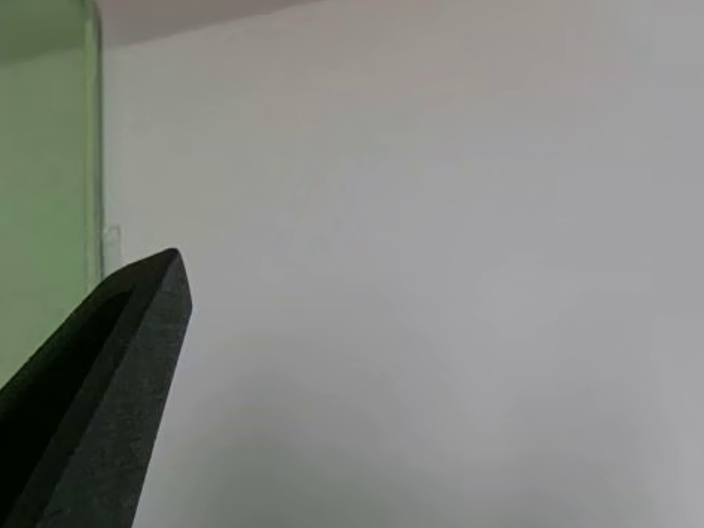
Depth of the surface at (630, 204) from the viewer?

Close to 31.9 centimeters.

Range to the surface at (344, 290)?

It's about 32.8 centimeters away.

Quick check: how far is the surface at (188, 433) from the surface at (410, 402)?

It's about 7.2 centimeters.

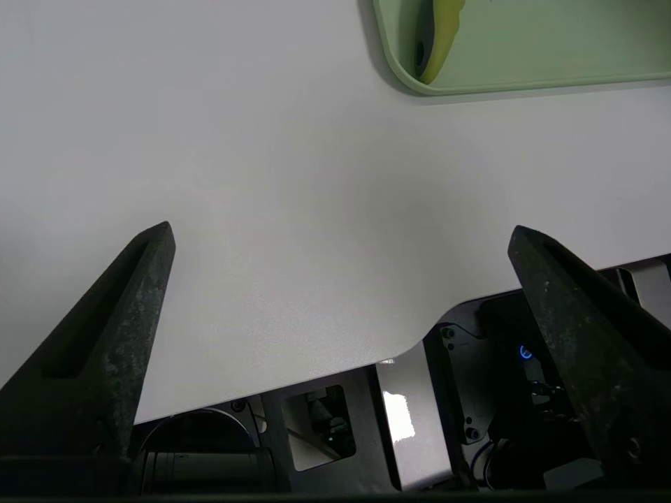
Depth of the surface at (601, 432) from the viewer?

Close to 9.5 centimeters.

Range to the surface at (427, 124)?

It's about 32.0 centimeters away.

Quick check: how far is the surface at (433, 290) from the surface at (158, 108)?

It's about 20.7 centimeters.

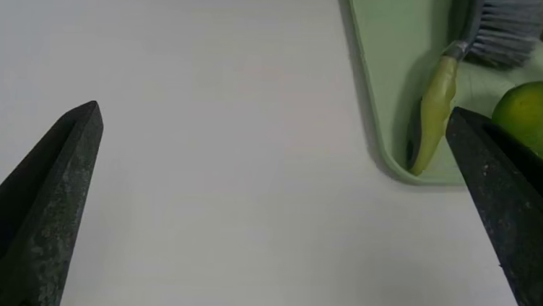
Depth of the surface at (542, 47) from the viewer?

Close to 50.0 centimeters.

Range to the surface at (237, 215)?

It's about 35.7 centimeters away.

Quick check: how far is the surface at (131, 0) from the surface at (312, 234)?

It's about 27.0 centimeters.

